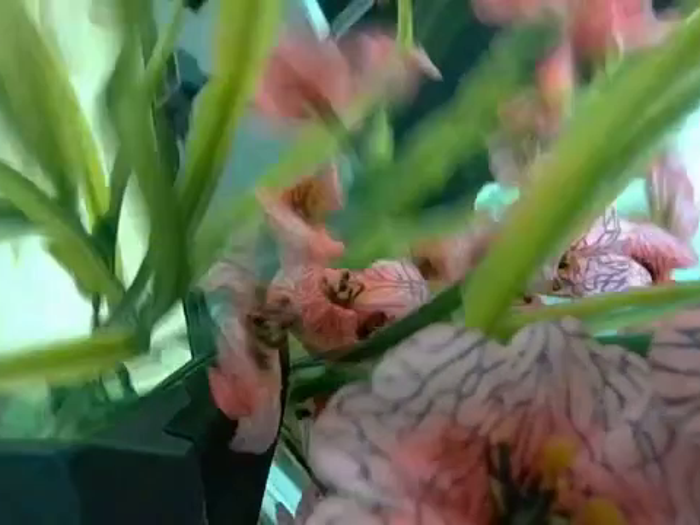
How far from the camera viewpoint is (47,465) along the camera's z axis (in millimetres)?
34

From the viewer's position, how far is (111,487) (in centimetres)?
3.8

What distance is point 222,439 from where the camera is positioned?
63 millimetres

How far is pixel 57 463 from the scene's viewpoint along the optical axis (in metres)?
0.034

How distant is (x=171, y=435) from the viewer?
0.059 m

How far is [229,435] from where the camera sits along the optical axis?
0.066 metres

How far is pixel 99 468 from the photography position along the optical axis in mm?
37
